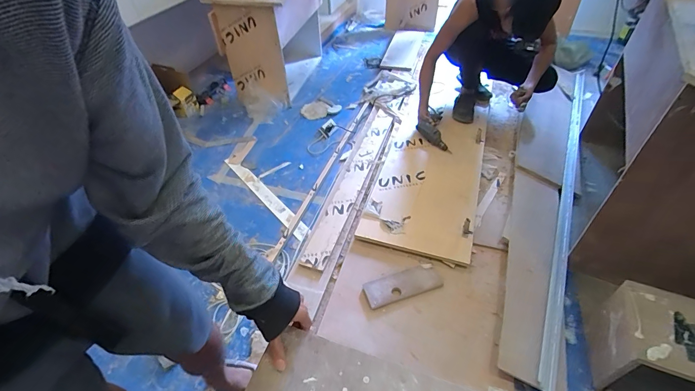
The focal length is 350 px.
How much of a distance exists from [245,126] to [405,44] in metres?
1.326

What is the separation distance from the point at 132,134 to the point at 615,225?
139.7cm

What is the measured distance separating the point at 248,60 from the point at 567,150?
1806 mm

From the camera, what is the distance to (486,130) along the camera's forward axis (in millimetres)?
1840

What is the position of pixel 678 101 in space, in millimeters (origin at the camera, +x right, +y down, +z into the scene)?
(840, -237, 876)

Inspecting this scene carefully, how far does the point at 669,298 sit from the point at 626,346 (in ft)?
0.608

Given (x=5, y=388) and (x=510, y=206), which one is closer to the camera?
(x=5, y=388)

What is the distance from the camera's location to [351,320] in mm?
1170

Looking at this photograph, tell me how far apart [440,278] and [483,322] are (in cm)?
19.8

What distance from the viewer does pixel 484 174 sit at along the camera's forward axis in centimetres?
162.9

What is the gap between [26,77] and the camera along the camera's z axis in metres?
0.219

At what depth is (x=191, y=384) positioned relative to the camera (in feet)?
3.643

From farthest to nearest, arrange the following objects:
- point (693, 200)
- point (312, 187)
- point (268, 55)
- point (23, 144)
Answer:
point (268, 55), point (312, 187), point (693, 200), point (23, 144)

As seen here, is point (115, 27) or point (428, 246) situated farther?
point (428, 246)

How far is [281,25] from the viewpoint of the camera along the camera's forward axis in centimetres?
201.9

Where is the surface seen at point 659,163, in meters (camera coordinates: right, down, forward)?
(0.892, -0.091, 0.989)

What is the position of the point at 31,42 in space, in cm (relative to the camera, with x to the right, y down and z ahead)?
(-18.9, -9.1, 20.6)

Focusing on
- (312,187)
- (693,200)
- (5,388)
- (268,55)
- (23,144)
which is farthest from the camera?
(268,55)

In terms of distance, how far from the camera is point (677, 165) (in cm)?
96.7

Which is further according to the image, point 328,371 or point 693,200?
point 693,200

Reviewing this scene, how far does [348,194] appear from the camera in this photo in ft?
5.169

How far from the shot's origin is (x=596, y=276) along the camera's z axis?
1.260 metres

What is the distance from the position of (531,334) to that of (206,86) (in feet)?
7.627
